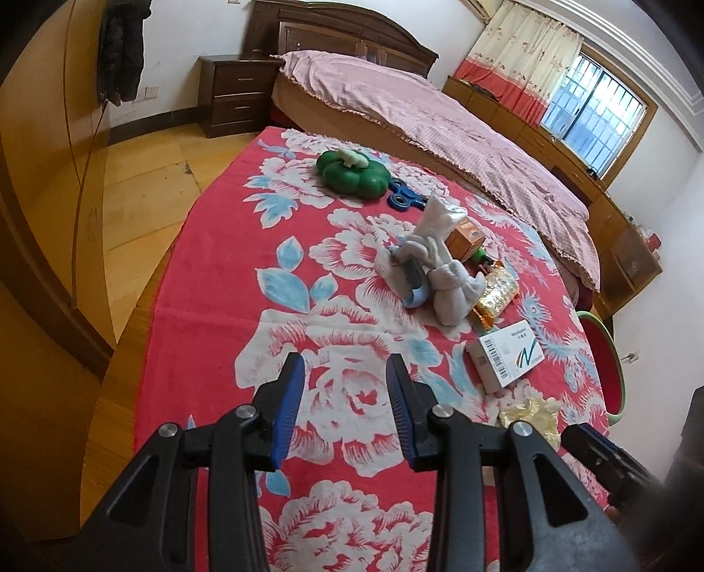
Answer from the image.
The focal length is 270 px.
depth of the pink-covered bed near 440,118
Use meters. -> 1.228
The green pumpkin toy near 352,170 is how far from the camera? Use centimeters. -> 29.0
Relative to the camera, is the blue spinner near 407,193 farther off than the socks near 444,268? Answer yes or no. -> yes
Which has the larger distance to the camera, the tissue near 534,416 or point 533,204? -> point 533,204
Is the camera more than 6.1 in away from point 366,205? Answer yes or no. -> yes
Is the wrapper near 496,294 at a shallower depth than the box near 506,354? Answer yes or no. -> no
